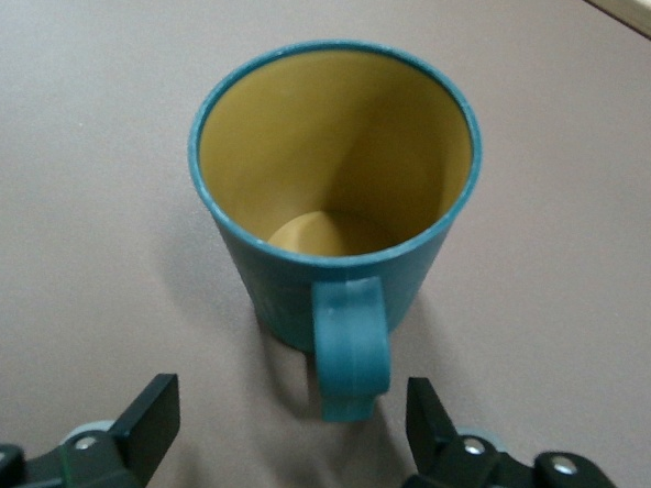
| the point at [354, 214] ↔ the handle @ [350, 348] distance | 12.3 centimeters |
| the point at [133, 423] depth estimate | 11.7 centimeters |
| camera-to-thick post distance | thick post not found |
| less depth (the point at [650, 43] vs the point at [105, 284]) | the point at [105, 284] |
